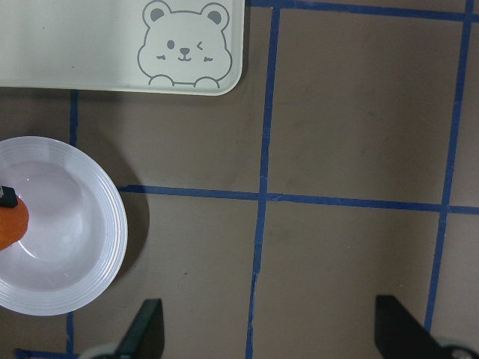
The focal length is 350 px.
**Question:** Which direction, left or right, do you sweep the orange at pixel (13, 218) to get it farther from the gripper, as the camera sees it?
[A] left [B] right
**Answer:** A

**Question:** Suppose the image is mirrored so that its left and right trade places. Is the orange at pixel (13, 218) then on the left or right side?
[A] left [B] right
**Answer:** B

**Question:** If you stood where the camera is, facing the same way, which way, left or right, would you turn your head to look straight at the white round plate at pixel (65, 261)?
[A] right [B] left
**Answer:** B

